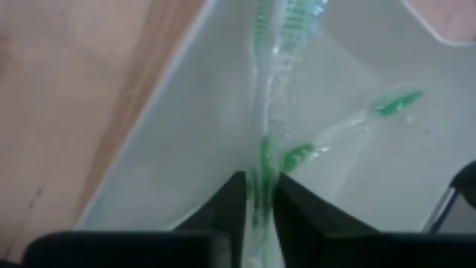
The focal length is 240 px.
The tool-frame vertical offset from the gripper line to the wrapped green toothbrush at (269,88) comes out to 3.3 cm up.
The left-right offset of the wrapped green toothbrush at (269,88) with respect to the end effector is 0.8 cm right.
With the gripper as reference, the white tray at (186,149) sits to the left.
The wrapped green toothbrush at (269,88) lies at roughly 14.4 cm from the camera.
